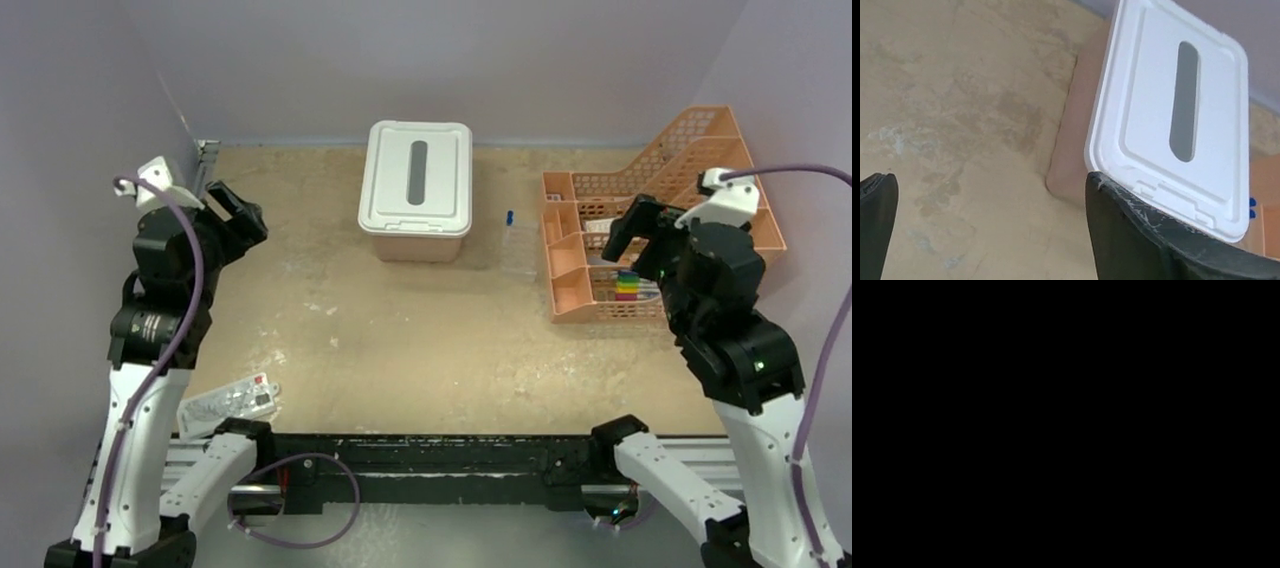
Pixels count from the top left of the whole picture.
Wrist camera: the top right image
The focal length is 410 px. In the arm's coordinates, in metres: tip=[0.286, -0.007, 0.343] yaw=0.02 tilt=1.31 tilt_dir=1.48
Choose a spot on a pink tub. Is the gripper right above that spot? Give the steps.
Pink tub: pixel (1071, 139)
Going straight down, the gripper lands at: (876, 263)
Error right in the image ≈ 0.202 m
Error up in the image ≈ 0.148 m
Image right, in the arm's axes = (cos(yaw), sin(yaw)) = (cos(0.02), sin(0.02)) = (1.000, 0.020)
Image up, in the arm's axes = (-sin(yaw), cos(yaw)) = (-0.020, 1.000)
Move = error right × image right + error up × image up = 0.202 × (1.000, 0.020) + 0.148 × (-0.020, 1.000) = (0.199, 0.152) m
Goal = tip + move = (0.286, -0.007) + (0.199, 0.152) = (0.485, 0.145) m
Distance to move = √(0.199² + 0.152²) = 0.250 m
Lined up (within 0.02 m)? 0.250 ≥ 0.02, so no
